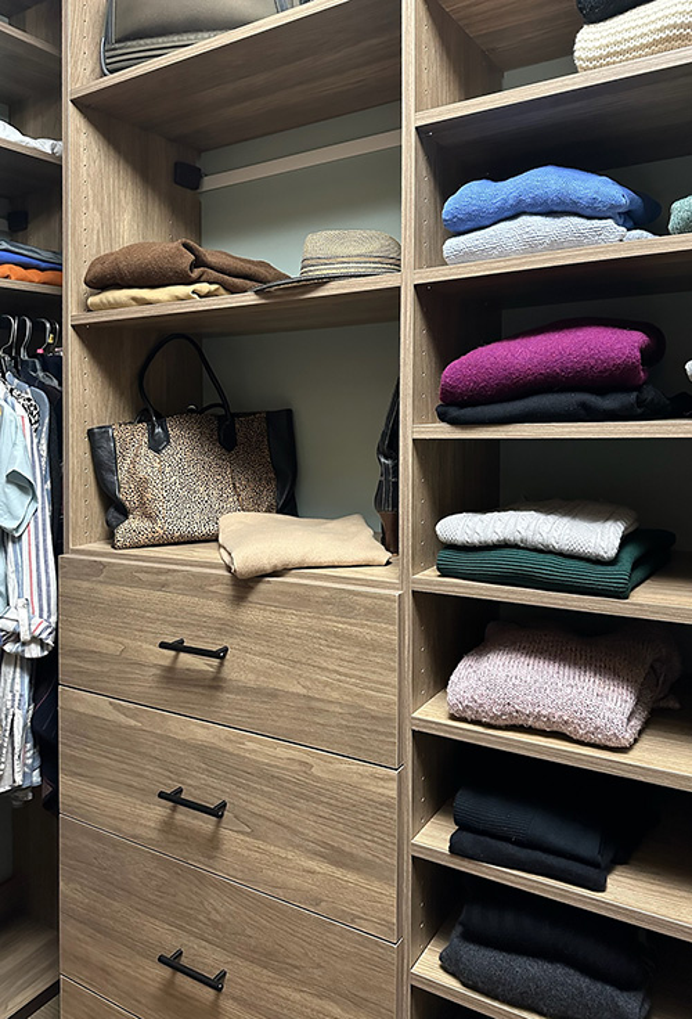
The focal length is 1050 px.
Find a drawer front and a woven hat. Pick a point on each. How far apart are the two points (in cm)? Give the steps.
Drawer front: pixel (263, 663), depth ≈ 176.7 cm
Woven hat: pixel (343, 256), depth ≈ 172.8 cm
Offset across the image ≈ 68.7 cm
Depth offset = 176.7 − 172.8 = 3.9 cm
Straight-line distance = √(offset across the image² + depth offset²) = √(68.7² + 3.9²) = 68.8 cm
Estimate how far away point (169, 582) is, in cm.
186.8
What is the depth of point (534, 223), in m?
1.543
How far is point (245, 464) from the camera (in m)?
2.148
